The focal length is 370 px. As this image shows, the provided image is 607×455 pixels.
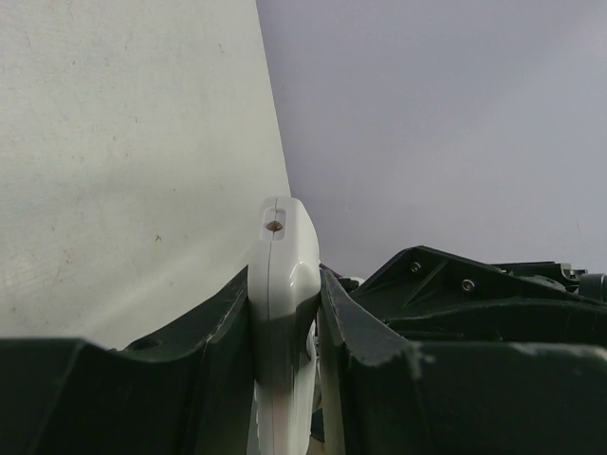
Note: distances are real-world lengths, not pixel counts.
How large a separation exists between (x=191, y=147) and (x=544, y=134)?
1.955 feet

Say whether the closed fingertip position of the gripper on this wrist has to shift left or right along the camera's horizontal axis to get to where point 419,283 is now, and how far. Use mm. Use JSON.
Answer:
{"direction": "right", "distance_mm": 66}

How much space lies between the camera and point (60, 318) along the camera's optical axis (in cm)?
26.5

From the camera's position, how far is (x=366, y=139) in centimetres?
72.7

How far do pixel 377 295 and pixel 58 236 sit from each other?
233 mm

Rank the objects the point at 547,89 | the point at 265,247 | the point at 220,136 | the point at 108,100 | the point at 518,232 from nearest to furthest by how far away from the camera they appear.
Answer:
the point at 265,247
the point at 108,100
the point at 220,136
the point at 547,89
the point at 518,232

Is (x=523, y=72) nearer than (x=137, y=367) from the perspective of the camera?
No

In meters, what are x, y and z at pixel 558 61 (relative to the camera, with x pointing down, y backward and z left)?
(-0.281, -0.607, -0.423)

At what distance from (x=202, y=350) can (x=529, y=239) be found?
78.0 centimetres

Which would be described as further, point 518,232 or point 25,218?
point 518,232

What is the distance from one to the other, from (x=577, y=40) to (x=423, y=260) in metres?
0.625

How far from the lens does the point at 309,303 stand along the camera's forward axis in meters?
0.118

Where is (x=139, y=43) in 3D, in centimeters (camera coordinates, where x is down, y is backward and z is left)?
(-18.9, -37.0, 16.2)

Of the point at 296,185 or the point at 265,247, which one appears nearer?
the point at 265,247

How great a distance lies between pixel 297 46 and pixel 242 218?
37.6 centimetres

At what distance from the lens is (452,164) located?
2.293 feet

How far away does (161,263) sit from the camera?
0.375m

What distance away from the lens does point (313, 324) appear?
0.131 meters

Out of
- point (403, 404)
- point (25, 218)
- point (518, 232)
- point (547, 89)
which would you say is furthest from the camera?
point (518, 232)

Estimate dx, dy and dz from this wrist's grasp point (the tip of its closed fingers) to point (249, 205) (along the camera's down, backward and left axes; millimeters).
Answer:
(-59, -434, 76)

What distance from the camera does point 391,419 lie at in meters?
0.039

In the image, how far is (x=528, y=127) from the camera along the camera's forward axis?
25.48 inches

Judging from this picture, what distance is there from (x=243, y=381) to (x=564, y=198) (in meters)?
0.756

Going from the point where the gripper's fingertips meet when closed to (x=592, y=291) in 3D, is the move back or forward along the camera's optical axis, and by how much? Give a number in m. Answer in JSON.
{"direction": "forward", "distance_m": 0.078}

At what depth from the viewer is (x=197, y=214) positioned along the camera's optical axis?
443 millimetres

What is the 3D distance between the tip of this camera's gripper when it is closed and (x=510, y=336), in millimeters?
104

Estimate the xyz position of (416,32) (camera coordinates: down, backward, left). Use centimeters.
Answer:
(-34.9, -64.8, -20.2)
